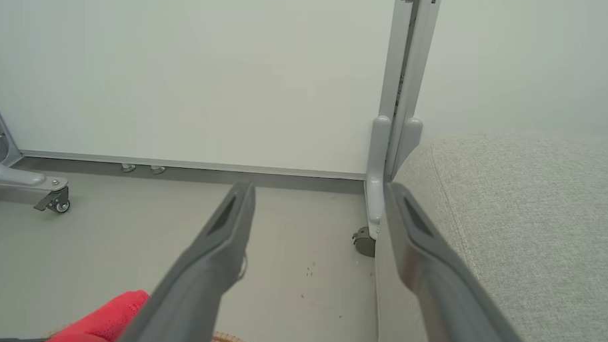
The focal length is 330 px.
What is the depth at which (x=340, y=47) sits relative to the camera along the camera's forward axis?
0.64 m

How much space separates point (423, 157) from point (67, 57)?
29.98 inches

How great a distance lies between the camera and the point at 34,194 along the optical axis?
781 millimetres

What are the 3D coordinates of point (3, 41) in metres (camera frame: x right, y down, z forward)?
(-0.662, -0.286, 0.689)

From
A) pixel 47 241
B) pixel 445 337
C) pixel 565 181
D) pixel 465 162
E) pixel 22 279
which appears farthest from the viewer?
pixel 47 241

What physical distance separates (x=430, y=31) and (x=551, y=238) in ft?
1.53

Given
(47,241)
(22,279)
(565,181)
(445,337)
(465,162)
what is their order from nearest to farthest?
(445,337)
(565,181)
(465,162)
(22,279)
(47,241)

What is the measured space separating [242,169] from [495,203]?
2.020ft

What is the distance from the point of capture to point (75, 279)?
2.070 feet

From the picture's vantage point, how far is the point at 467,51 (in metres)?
0.61

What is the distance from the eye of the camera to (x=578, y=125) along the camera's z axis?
66.4 centimetres

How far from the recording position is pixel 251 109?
0.73 meters

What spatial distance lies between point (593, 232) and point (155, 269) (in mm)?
677

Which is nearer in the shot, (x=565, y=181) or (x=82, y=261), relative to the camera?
(x=565, y=181)

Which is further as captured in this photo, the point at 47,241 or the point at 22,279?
the point at 47,241

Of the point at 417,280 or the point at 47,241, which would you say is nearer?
the point at 417,280

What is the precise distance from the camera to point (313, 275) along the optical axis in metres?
0.65

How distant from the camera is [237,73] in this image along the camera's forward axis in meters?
0.69

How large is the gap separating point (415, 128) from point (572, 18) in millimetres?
334

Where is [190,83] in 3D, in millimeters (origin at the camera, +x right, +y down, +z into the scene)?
(-247, -191, 708)

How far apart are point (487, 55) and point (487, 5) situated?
91mm

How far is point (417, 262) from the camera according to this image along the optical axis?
0.269 feet

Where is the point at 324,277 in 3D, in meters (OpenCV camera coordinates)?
(0.040, 0.208, 0.640)
